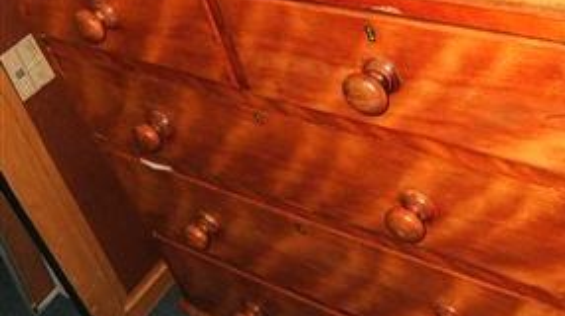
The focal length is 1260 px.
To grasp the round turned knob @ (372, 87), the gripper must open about 0.06 m.
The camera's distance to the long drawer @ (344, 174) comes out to 1.82 m.
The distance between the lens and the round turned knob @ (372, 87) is 1.60 m.
